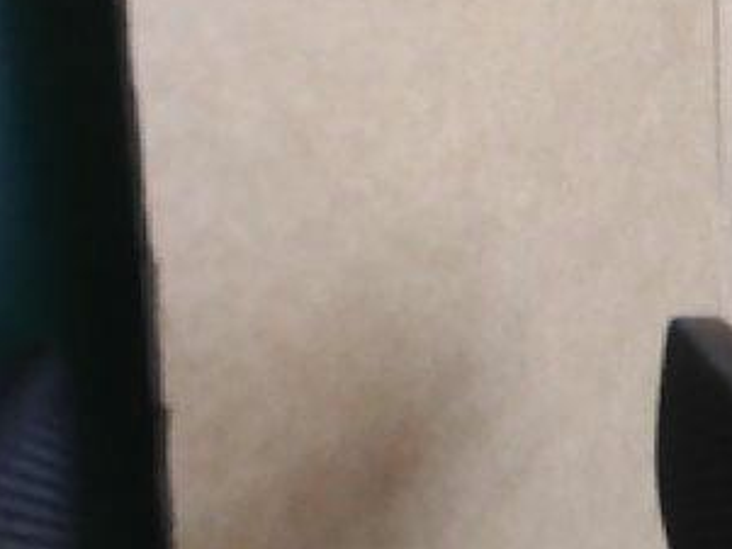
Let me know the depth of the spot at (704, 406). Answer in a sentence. The estimated depth of the spot at (704, 406) from the camera is 107 mm.
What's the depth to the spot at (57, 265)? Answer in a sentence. Seen from the camera, the spot at (57, 265) lies at a depth of 128 mm.
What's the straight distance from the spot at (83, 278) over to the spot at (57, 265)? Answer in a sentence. A string stretched from the spot at (83, 278) to the spot at (57, 265) would measure 3 mm.
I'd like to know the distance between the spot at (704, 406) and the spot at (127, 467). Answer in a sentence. The direct distance between the spot at (704, 406) and the spot at (127, 467) works out to 65 mm.
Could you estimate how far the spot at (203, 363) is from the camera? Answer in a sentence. The range from the camera to the spot at (203, 363) is 127 mm.
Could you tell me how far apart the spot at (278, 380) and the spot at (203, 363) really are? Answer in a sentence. The distance separating the spot at (278, 380) and the spot at (203, 363) is roughly 10 mm.
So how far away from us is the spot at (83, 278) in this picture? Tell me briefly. The spot at (83, 278) sits 130 mm from the camera.
